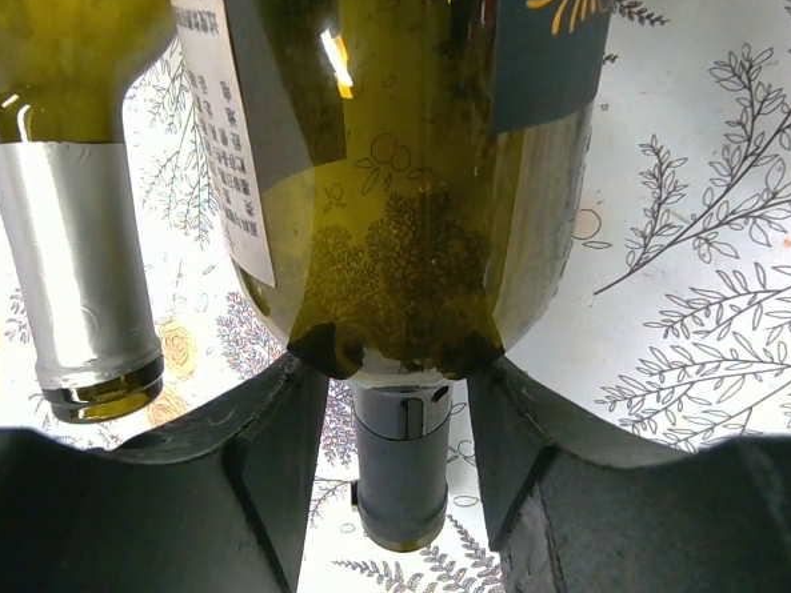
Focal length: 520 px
[request] What lateral correction lines the TCP up with the wine bottle near [70, 25]?
[A] 65 millimetres left
[B] 65 millimetres right
[reply] [A] 65 millimetres left
[request] How much further along its pointing direction must the tool tip go to reach the level of the wine bottle near [70, 25]? No need to be exact.
[reply] 24 millimetres
